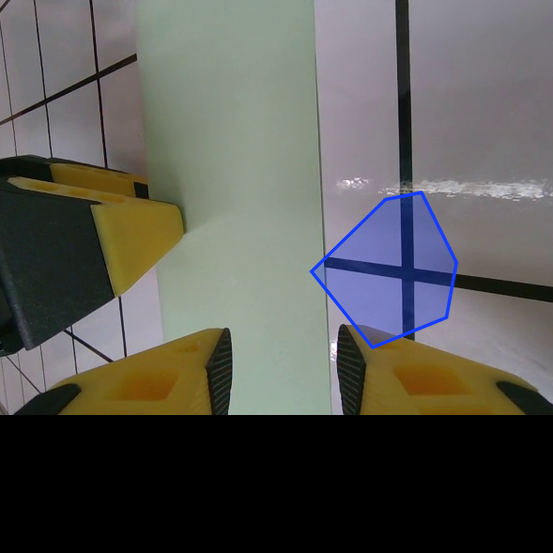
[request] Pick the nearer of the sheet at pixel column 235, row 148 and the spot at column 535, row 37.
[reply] The spot at column 535, row 37
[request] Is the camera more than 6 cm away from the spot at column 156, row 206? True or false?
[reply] True
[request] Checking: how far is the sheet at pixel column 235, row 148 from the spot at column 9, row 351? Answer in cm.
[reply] 11.4 cm
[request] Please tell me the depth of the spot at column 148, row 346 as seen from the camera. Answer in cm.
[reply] 23.2 cm
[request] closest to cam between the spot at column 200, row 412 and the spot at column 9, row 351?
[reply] The spot at column 200, row 412
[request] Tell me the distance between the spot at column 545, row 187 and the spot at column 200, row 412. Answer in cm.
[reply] 9.2 cm
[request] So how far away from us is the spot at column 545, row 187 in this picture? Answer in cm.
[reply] 8.9 cm
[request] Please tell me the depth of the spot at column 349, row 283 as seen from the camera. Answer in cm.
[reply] 12.9 cm
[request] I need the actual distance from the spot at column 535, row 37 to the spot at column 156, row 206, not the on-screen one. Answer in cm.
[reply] 13.6 cm
